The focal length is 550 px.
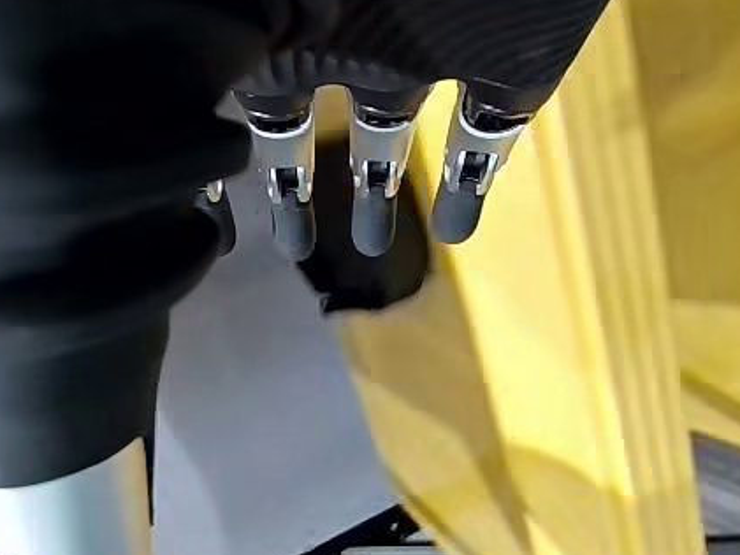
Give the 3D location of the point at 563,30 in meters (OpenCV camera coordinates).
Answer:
(0.028, -0.036, 0.087)

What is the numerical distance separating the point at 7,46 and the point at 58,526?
54 mm

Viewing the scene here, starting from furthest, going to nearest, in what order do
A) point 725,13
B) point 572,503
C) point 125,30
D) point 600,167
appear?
point 725,13 > point 572,503 > point 600,167 > point 125,30

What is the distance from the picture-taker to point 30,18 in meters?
0.041

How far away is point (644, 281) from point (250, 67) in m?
0.194

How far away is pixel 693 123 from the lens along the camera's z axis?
1.781 ft

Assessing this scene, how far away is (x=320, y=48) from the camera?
79 mm

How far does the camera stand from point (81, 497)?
0.211 ft

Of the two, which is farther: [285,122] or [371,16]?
[285,122]

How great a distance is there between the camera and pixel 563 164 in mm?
198

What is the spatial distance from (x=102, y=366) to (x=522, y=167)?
7.35 inches

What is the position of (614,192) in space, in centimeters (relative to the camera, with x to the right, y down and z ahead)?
(8.5, -2.9, 20.3)

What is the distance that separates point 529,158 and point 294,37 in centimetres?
15.9

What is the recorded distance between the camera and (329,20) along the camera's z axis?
0.067m

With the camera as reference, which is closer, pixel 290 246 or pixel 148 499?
pixel 148 499

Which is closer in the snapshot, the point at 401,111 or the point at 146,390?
the point at 146,390

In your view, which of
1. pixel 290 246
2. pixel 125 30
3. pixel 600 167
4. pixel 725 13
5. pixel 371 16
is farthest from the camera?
pixel 725 13

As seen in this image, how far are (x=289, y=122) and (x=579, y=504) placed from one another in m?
0.229

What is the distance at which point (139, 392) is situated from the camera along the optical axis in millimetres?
65

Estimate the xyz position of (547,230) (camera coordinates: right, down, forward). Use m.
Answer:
(0.067, -0.017, 0.217)

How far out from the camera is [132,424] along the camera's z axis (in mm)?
66

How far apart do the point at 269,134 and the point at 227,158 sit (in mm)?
81

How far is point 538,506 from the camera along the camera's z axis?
30.4 centimetres
